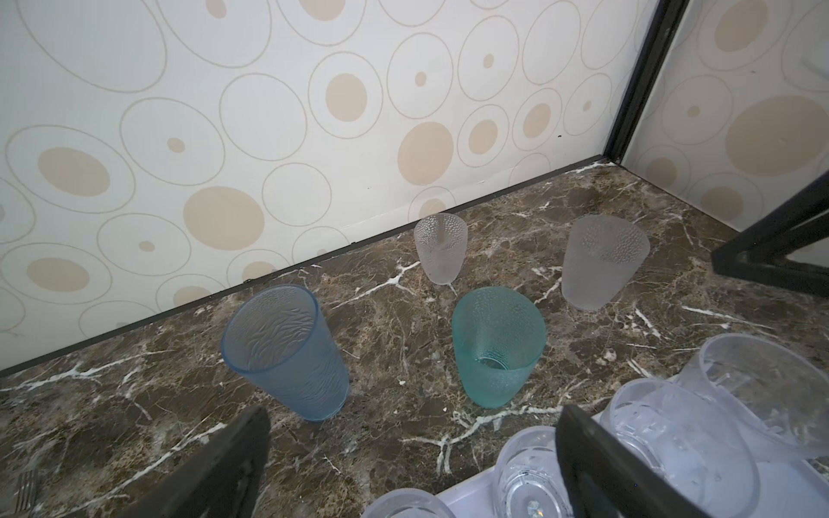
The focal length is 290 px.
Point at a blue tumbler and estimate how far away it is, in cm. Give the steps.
Position in the image: (263, 330)
Edges: (239, 308), (349, 384)
Size in pixels = sqrt((349 - 239)**2 + (384 - 308)**2) = 134 px
Real size ~ 13.9 cm
Distance = focal length * real size / size in pixels = 290 * 13.9 / 134 = 30.1 cm
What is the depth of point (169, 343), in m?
0.423
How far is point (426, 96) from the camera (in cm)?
44.6
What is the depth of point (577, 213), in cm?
50.2
